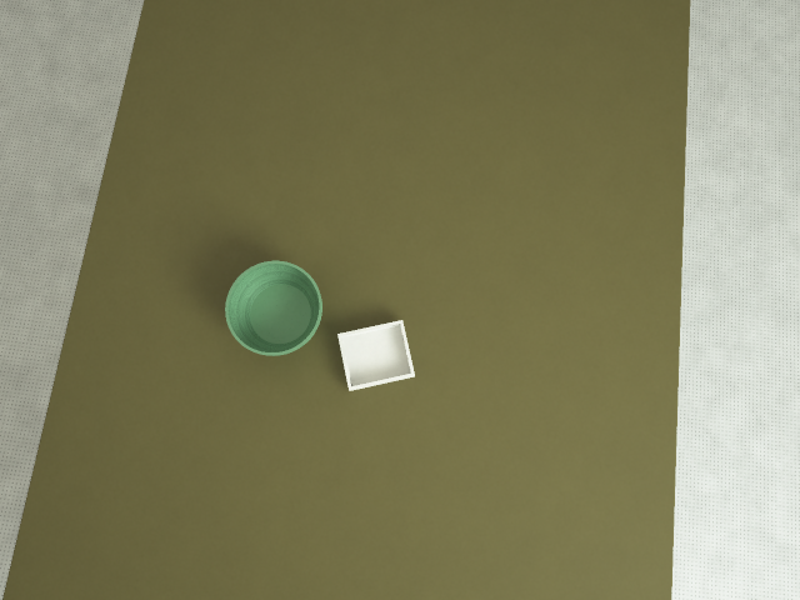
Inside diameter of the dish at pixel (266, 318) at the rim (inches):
4.2
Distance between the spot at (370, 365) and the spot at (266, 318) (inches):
5.6
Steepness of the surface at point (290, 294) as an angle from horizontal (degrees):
1
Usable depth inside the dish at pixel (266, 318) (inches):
1.7
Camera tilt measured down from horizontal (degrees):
79
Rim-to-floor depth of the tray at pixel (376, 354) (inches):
0.6
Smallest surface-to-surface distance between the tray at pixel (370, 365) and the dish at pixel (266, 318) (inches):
1.0
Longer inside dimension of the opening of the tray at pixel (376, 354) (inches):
2.9
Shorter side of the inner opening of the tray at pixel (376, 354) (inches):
2.4
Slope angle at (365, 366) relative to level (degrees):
0
